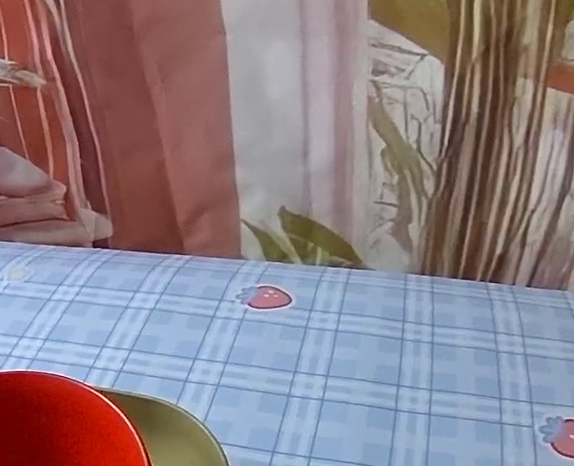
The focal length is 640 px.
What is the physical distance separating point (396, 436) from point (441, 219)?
0.216m

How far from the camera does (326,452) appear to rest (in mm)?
280

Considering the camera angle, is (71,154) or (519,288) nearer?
(519,288)

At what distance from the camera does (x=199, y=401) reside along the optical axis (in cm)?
30.6

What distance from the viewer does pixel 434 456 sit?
27.6cm

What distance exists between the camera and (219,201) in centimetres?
50.6

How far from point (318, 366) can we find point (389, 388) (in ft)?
0.127

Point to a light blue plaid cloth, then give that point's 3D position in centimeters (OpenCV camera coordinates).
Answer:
(428, 392), at (7.2, 7.6, 31.0)

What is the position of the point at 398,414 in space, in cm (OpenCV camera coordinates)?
(5.5, 8.5, 29.9)

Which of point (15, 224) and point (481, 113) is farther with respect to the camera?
point (15, 224)

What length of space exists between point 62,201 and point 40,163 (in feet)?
0.128

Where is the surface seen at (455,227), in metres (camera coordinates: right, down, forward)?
(0.124, -0.007, 0.469)

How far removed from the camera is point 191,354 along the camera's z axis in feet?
1.099

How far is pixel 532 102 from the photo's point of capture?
15.59 inches

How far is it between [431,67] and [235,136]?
0.498 feet

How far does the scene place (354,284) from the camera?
397mm

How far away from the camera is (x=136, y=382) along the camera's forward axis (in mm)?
317

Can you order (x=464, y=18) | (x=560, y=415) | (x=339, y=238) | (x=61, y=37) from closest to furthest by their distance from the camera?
(x=560, y=415), (x=464, y=18), (x=61, y=37), (x=339, y=238)
